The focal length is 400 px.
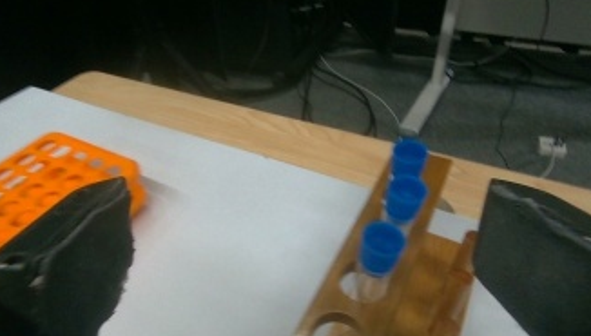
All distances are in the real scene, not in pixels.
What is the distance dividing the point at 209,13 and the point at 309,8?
504 mm

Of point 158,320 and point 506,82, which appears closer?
point 158,320

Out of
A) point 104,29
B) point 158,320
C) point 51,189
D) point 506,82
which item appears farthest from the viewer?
point 506,82

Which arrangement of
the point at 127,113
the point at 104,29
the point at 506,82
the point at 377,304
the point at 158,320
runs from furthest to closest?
the point at 506,82, the point at 104,29, the point at 127,113, the point at 158,320, the point at 377,304

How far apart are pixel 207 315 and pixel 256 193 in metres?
0.121

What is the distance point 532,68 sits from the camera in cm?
178.2

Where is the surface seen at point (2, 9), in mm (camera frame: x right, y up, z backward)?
(-819, 442, -1037)

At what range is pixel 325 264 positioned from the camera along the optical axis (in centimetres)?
29.4

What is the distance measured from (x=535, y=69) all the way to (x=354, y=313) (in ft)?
6.346

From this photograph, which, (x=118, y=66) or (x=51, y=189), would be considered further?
(x=118, y=66)

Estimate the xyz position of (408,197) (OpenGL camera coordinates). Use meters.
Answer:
(0.049, -0.013, -0.177)

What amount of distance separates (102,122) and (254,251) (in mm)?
280

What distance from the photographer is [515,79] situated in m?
1.724

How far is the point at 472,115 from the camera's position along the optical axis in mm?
1543

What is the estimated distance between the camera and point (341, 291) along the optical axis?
18.1 cm

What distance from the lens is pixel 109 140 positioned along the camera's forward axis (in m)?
0.429

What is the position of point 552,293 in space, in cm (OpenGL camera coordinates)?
(4.5, -2.2, -7.2)

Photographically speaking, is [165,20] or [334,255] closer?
[334,255]

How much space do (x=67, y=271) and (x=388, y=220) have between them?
147 millimetres

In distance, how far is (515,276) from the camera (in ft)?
0.263

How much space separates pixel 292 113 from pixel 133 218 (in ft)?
4.313

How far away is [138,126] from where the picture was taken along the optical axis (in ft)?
1.470

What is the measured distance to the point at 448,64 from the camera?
1807 millimetres
